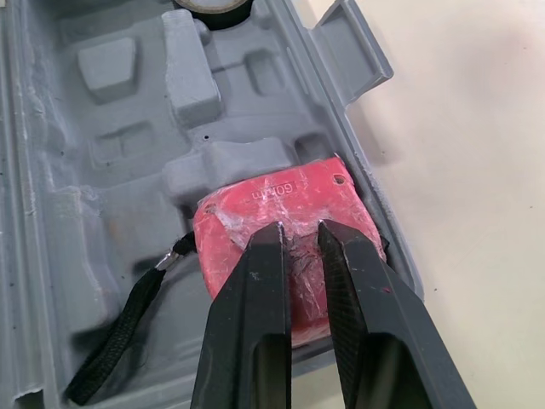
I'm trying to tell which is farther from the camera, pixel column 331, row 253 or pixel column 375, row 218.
Pixel column 375, row 218.
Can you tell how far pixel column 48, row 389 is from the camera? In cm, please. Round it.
Roughly 10 cm.
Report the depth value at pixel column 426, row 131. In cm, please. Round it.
Roughly 14 cm.
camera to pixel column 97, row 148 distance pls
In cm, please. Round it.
Roughly 14 cm.
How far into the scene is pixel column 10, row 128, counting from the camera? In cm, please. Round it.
Roughly 13 cm.
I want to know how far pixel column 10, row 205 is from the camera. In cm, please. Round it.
Roughly 12 cm.
